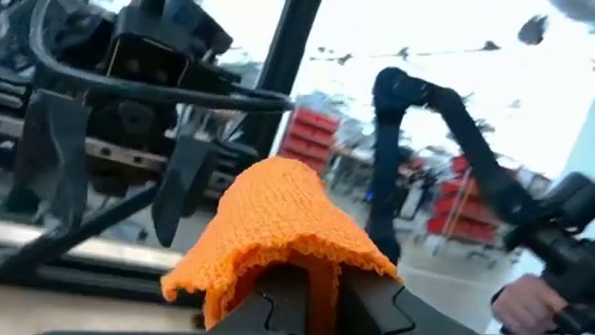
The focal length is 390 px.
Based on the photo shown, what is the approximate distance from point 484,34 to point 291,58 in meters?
3.887

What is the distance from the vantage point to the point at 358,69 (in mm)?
4281

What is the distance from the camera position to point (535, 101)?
3753 mm

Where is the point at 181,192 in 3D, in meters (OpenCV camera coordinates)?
(-0.069, 0.015, 0.225)

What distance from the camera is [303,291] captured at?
72 millimetres

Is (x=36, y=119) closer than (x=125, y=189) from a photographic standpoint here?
Yes

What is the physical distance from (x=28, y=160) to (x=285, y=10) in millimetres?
337

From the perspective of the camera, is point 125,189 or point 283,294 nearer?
point 283,294

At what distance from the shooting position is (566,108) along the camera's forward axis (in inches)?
145.54

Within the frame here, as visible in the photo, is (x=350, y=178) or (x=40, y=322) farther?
(x=350, y=178)

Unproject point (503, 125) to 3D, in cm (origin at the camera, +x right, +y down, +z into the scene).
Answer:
(197.7, -40.4, 386.4)

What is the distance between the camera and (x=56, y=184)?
19.2 cm

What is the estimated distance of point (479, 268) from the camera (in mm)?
4186

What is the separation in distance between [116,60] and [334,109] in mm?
4329

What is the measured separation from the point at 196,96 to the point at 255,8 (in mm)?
3640

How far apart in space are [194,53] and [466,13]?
4090 millimetres

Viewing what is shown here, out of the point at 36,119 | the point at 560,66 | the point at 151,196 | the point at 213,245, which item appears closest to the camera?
the point at 213,245

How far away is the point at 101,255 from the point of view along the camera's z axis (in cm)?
53.0

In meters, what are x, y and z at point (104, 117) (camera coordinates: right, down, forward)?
(-0.121, -0.031, 0.238)

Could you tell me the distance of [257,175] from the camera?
0.403ft

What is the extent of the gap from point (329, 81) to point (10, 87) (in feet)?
14.232

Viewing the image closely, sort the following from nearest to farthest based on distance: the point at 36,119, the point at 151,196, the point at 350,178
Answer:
the point at 36,119, the point at 151,196, the point at 350,178

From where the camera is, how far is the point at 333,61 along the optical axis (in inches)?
170.61
